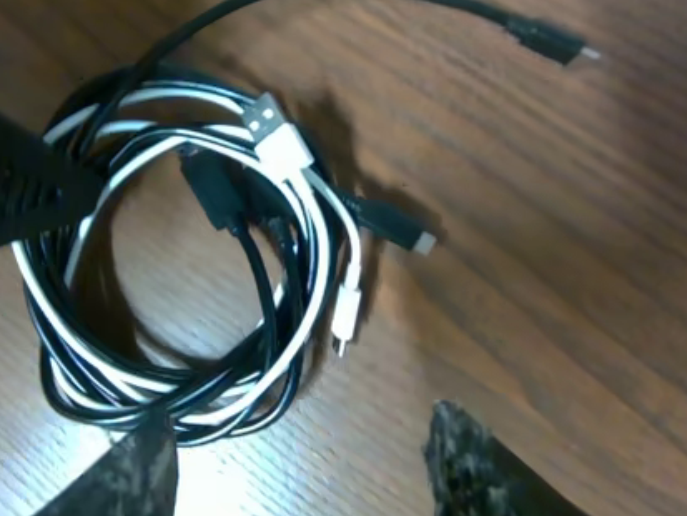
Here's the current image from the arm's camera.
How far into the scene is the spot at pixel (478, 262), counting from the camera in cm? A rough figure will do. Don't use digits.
Nineteen centimetres
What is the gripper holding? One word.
Nothing
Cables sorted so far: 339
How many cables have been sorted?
339 cables
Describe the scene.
A bundle of black and white cables lies coiled on a brown wood-grain surface, with several connectors sticking out. Dark gripper fingers show at the bottom edge, and light reflects off the surface at the lower left.
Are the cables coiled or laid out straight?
Mostly coiled in a loop
